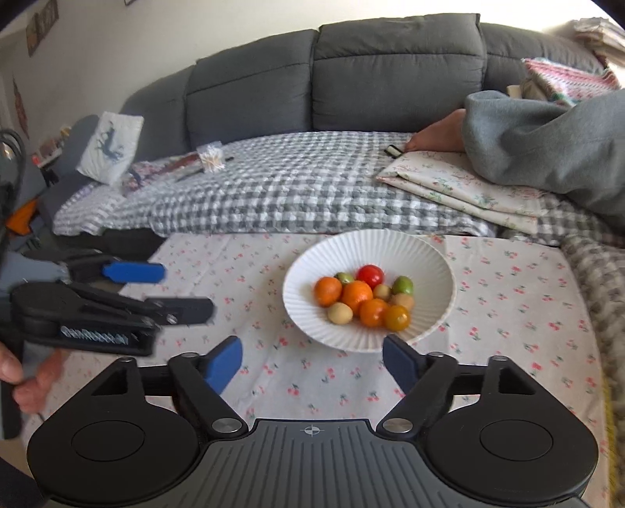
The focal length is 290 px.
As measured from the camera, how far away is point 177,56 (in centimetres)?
109.6

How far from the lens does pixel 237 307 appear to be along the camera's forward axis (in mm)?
425

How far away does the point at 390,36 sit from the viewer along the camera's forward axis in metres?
0.703

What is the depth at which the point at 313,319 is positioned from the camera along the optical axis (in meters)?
0.341

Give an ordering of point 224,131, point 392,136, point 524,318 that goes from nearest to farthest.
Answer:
point 524,318 → point 392,136 → point 224,131

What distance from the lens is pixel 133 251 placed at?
770 millimetres

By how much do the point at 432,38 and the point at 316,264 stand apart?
844 millimetres

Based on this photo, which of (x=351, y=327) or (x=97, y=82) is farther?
(x=97, y=82)

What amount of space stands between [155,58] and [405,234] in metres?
1.658

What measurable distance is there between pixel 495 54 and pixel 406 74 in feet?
1.107

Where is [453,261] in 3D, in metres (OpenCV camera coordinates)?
(0.209, -0.013, 0.399)

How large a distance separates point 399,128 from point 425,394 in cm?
90.9

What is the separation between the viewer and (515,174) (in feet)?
1.364

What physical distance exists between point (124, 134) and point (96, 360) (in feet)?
4.040

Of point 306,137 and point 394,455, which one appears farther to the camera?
point 306,137

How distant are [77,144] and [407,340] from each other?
181.6cm

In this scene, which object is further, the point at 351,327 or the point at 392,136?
the point at 392,136

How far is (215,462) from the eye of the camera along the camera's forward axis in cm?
4.5

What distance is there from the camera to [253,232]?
57.0 cm

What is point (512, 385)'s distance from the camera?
0.069m

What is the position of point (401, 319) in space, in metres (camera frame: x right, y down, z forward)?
(0.094, 0.052, 0.298)

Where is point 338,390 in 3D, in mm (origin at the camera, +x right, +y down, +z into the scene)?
(28, 129, 294)

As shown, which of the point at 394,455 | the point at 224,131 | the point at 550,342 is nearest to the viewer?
the point at 394,455
